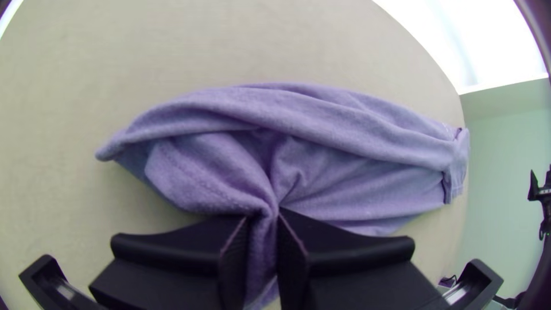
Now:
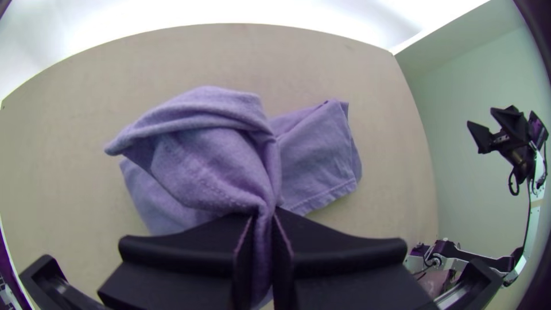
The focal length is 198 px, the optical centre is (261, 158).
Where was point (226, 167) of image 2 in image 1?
moved
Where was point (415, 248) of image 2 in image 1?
[442, 280]
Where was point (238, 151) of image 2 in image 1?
moved
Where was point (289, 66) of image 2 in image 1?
[421, 71]
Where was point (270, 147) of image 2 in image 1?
moved
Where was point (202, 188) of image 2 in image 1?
moved
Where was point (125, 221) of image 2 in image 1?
hidden
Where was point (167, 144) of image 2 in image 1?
moved
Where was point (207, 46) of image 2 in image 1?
[369, 11]
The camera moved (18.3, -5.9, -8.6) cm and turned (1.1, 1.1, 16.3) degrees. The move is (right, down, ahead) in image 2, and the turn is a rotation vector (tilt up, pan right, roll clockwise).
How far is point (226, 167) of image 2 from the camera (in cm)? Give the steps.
Same point in image 1: it moved, so can't triangulate
Estimated depth ≈ 9.1 cm
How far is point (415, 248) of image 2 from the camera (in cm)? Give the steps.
Same point in image 1: (442, 280)
Lens distortion: too large to triangulate
Estimated depth ≈ 41.1 cm
